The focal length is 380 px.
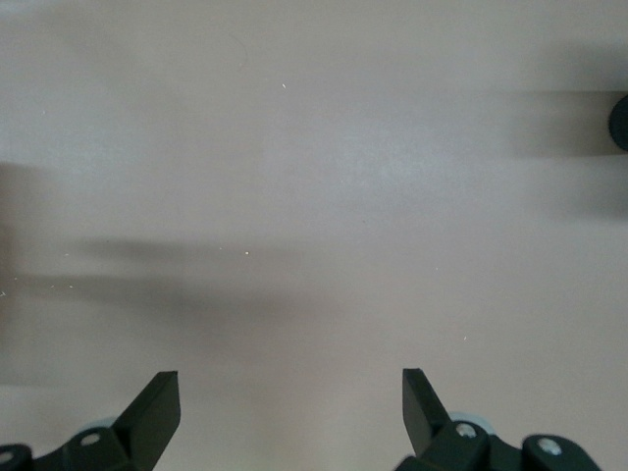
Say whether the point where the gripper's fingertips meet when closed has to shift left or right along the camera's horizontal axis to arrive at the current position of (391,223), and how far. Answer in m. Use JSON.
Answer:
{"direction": "right", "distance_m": 0.131}

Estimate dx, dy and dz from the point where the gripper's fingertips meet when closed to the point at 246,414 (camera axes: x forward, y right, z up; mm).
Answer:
(499, -111, -252)

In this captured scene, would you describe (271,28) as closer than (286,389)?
Yes

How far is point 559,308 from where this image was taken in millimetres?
619

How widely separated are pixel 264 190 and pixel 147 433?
1.691 ft

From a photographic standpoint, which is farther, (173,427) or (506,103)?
(506,103)

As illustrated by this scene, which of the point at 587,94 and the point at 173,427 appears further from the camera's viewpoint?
the point at 587,94

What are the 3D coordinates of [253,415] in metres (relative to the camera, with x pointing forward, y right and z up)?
(0.662, -0.110, -0.313)

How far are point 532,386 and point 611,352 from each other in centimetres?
13.9

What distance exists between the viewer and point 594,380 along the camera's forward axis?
2.067ft

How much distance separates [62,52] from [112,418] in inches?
24.71

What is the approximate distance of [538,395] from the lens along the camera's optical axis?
637mm

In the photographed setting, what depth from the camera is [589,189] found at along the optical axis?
0.596 meters

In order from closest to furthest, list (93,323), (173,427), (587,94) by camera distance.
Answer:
(173,427), (587,94), (93,323)

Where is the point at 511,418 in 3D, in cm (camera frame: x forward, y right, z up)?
(64.3, 33.4, -31.0)

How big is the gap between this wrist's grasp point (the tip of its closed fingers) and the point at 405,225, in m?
0.483

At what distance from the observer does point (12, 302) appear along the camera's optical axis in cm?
65.6

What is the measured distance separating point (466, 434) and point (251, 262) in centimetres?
55.1

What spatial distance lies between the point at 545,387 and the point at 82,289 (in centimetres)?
80.5

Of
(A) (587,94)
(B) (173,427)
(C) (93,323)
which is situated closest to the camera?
(B) (173,427)

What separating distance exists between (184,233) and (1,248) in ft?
1.062

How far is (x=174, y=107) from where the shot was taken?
23.96 inches

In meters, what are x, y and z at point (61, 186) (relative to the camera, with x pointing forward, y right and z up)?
(0.631, -0.428, 0.084)

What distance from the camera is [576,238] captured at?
606mm

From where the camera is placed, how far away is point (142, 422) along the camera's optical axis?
0.388 ft

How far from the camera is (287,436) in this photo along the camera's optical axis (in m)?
0.664

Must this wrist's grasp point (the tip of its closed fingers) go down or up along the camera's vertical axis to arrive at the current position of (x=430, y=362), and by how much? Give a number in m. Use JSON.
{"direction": "down", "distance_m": 0.152}
